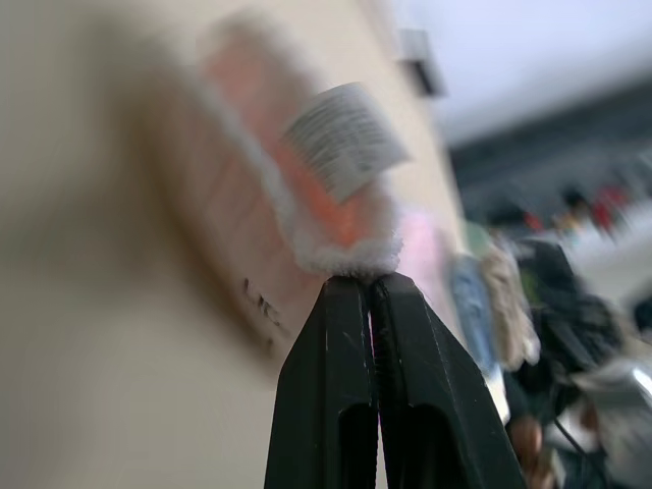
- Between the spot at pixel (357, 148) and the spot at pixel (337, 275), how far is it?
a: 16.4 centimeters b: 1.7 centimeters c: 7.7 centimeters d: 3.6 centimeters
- d: 3.6 centimeters
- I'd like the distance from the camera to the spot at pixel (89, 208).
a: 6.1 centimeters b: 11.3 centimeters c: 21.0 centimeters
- b: 11.3 centimeters
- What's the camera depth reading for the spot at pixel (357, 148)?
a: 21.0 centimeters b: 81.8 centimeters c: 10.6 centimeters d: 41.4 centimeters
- c: 10.6 centimeters
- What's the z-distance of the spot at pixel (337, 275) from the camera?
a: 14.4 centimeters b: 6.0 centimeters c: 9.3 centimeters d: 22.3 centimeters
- c: 9.3 centimeters
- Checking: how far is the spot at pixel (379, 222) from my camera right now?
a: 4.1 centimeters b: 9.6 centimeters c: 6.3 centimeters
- b: 9.6 centimeters
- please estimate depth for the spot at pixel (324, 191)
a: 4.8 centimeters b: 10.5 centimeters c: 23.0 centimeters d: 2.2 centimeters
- b: 10.5 centimeters
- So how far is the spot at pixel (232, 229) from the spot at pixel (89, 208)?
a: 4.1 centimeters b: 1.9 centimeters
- a: 4.1 centimeters
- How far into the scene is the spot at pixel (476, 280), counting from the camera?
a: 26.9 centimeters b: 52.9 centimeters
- b: 52.9 centimeters
